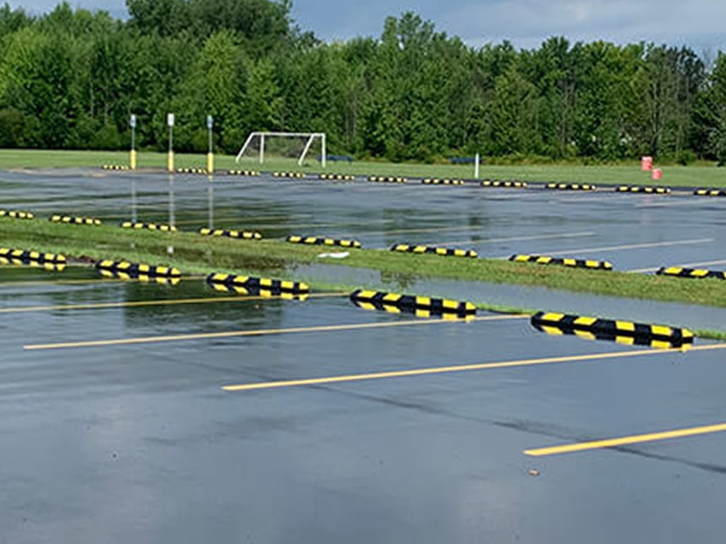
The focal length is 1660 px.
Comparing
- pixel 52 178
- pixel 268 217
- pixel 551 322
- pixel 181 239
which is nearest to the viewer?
pixel 551 322

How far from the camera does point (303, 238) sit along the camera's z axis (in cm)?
2856

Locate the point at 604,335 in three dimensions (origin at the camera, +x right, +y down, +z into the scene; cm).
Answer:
(231, 61, 1575)

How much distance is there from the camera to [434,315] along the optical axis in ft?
57.1

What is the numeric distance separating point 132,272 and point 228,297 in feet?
10.9

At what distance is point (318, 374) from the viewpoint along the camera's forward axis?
13.3 metres

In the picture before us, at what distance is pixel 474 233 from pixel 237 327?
15.4m

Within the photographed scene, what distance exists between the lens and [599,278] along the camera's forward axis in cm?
2151

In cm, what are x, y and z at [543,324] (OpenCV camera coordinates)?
(180, 53, 1650)

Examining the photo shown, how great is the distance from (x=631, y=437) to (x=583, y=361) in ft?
11.5

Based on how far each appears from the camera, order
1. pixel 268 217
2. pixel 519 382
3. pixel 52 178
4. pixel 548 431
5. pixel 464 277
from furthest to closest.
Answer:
pixel 52 178, pixel 268 217, pixel 464 277, pixel 519 382, pixel 548 431

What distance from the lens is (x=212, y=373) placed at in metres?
13.3

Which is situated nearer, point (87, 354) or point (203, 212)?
point (87, 354)

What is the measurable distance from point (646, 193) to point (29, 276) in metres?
31.1

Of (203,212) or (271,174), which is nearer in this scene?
(203,212)

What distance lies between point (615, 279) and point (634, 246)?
7.03 meters

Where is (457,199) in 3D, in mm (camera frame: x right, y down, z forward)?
(2598, -1982, 45431)

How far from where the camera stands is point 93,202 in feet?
140

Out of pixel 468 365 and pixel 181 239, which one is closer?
pixel 468 365

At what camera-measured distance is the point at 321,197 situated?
152 ft

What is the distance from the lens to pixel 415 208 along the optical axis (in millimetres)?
40911

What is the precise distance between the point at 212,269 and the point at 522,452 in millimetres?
13561

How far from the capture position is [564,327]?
1627 centimetres
